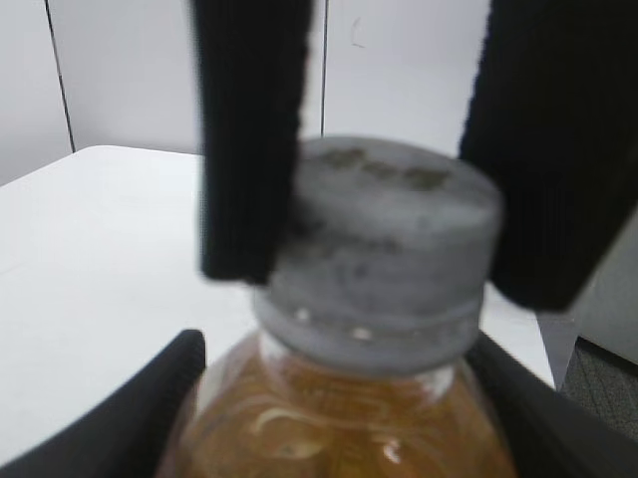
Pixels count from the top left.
- Figure out the depth difference between the point at (198, 223) and the closer point at (174, 402)
Give it in cm. Round it. Tell me briefly.
- That's about 38 centimetres.
- Now find how far the point at (233, 315) is from the point at (198, 223). Give it in cm. Round it. Tell me briefly.
- I'd say 15 centimetres.
- If I'm looking through this camera, how far away is the point at (69, 127), in cm? Round it. Tell me briefly.
- The camera is 70 centimetres from the point at (69, 127).
- is the point at (219, 296) further away than 20 centimetres from cam
- Yes
- Which of the point at (233, 315) and the point at (625, 408) is at the greater distance from the camera? Tell me briefly.
- I'd go with the point at (625, 408).
- How far back from the lens is the point at (103, 415), in cm? Round it. Tell me briefly.
- That's 8 centimetres.
- Can you measure the point at (69, 127) to the point at (219, 296), in cm? Round it. Tell me briefly.
- I'd say 47 centimetres.
